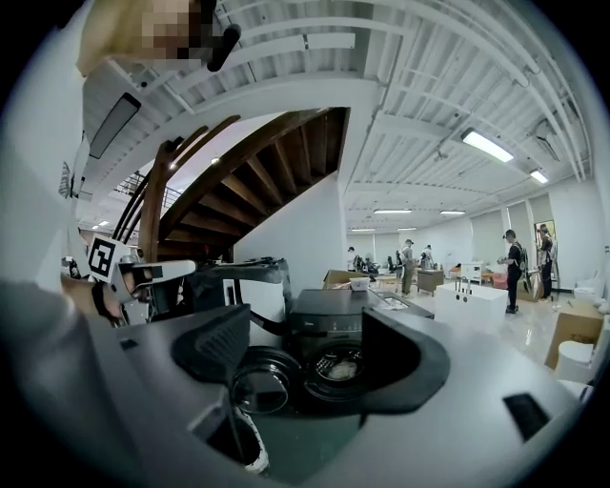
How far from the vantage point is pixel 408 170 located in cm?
217.5

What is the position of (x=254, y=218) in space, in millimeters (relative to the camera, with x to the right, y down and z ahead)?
(-772, -309, 2194)

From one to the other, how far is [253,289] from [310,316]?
16.40 inches

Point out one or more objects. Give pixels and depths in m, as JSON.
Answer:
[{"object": "black machine", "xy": [343, 319], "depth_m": 0.670}]

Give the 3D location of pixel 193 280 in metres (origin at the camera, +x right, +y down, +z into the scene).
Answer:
(-0.785, 0.302, 0.849)

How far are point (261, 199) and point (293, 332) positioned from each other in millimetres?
1692

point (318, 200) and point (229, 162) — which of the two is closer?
point (229, 162)

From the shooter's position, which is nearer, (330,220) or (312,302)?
(312,302)

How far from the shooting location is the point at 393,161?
2.000 m

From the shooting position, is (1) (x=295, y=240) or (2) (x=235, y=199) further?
(1) (x=295, y=240)

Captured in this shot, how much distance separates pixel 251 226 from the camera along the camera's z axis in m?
2.130

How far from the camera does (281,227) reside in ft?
7.313

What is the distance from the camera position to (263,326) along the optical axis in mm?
854

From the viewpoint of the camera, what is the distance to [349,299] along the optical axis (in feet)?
2.958

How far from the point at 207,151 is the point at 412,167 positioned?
3069mm

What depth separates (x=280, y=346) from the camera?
852 mm

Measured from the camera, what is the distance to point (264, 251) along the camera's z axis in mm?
2221

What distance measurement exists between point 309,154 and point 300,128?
0.614 meters
